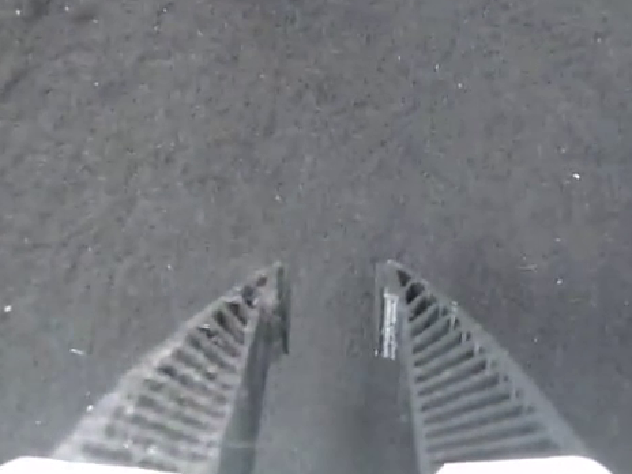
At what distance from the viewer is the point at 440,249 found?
0.16 metres

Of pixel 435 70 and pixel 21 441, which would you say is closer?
pixel 21 441

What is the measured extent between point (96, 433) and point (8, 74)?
120 mm

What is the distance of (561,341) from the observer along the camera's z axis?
0.513 feet

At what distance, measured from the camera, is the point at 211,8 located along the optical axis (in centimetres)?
17.5

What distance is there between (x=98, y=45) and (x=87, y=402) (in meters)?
0.09

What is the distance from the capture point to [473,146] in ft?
0.55

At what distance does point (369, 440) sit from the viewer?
0.15 meters

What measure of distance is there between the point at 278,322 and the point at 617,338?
0.09 meters

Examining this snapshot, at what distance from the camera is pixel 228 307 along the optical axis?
0.11m

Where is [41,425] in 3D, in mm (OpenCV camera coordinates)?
(-63, 43, 150)

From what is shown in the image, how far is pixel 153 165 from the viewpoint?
16.4 centimetres

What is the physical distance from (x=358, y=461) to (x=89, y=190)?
0.312 feet

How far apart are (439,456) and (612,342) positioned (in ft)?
0.31

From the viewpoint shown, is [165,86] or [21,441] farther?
[165,86]

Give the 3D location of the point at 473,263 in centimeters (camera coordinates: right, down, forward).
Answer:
(4.1, 0.7, 16.0)

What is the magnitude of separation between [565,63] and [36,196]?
0.489ft

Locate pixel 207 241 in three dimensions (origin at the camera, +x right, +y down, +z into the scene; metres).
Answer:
(-0.028, 0.001, 0.160)

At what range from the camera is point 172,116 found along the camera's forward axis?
0.17 meters

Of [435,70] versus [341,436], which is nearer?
[341,436]

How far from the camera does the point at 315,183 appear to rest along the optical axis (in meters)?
0.16
